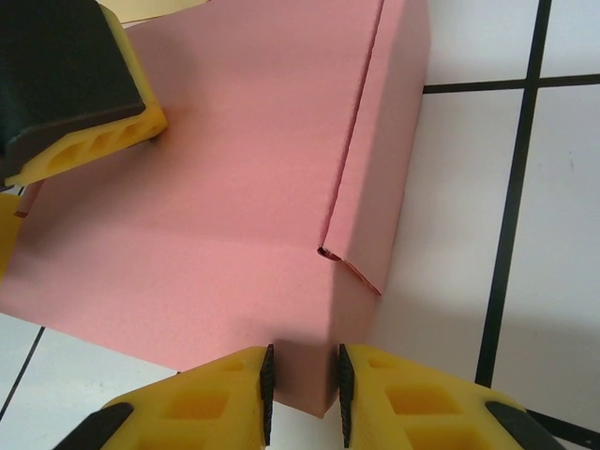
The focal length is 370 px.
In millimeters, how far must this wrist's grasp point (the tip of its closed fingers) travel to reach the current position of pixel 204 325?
30

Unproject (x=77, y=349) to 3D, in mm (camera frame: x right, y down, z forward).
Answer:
(-104, 56, 171)

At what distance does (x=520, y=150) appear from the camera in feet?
0.374

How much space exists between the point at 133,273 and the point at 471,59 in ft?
0.458

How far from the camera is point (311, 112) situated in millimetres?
103

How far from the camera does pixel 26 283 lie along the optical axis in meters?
0.152

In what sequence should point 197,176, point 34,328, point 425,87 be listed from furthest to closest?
point 34,328 > point 425,87 > point 197,176

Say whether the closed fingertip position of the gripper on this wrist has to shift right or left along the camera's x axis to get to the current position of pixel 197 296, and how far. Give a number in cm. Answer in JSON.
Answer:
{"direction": "left", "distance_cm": 3.1}

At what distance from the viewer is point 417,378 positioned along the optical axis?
0.071 m

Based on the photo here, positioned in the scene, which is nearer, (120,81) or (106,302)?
(120,81)

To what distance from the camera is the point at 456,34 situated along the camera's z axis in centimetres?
14.1

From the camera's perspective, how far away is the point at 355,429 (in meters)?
0.077

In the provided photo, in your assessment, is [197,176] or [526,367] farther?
[197,176]

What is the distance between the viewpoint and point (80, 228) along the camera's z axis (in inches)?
5.51

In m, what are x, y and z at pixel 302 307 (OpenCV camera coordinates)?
(0.001, 0.019, 0.090)

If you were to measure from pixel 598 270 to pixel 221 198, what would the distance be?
0.102 metres

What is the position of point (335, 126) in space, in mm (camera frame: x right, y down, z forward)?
(9, -27, 99)

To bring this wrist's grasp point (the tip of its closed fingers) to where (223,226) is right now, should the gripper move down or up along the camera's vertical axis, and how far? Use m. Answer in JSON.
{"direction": "up", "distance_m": 0.035}

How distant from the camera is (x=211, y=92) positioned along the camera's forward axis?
12.8 cm

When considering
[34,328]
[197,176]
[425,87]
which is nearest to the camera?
[197,176]

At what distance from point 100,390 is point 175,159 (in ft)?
0.347

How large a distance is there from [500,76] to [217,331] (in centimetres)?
12.4

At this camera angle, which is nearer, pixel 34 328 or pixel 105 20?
pixel 105 20

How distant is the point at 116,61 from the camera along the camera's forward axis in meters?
0.103

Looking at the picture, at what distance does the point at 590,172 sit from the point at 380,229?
0.199 ft

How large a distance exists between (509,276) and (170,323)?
9.7 cm

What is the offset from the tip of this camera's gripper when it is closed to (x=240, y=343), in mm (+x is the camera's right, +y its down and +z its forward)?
(-17, -5, 2)
